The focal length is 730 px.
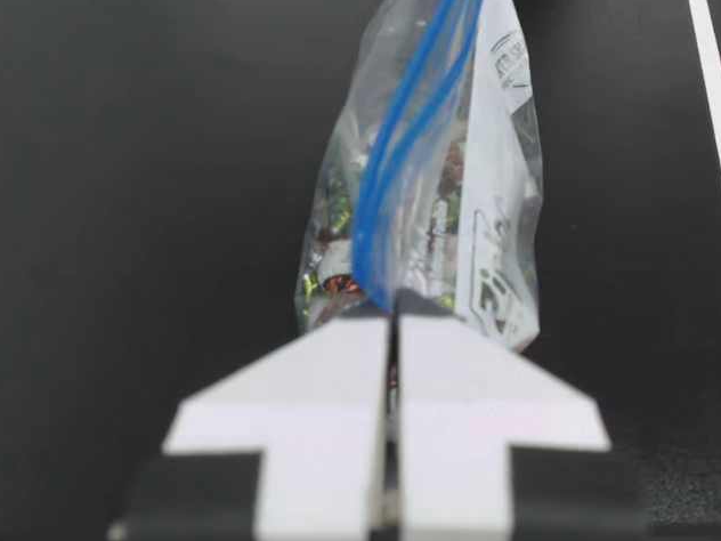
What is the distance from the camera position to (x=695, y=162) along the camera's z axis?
1.187 feet

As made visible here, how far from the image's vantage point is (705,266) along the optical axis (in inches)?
12.82

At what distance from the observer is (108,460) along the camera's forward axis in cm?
25.5

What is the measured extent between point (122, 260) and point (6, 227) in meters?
0.052

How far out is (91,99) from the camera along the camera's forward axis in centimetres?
34.8

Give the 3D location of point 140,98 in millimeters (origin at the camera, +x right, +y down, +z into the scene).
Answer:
(-105, -82, 350)

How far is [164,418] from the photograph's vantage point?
0.264 meters

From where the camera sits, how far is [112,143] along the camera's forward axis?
0.333 m

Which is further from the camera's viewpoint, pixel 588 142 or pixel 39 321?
pixel 588 142

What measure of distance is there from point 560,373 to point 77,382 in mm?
185

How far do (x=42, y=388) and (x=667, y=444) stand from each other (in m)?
0.234

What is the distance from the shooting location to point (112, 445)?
0.258 metres

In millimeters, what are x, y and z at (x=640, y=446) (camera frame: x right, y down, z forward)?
(106, 67, 274)

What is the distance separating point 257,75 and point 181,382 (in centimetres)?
16.6

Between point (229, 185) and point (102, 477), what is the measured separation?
13.4cm

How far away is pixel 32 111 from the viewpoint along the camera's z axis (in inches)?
13.43

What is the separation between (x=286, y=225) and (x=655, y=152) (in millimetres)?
192

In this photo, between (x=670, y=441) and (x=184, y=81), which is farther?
(x=184, y=81)

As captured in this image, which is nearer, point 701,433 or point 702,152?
point 701,433

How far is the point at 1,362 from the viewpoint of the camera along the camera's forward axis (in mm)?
272

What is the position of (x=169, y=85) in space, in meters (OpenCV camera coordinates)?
(-0.093, -0.090, 0.356)
